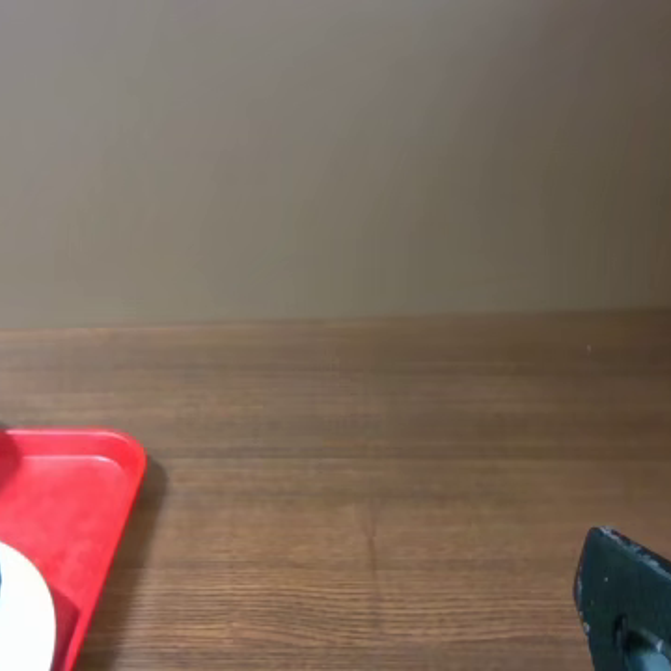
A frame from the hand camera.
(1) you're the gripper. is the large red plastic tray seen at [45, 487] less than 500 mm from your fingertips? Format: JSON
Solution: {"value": true}
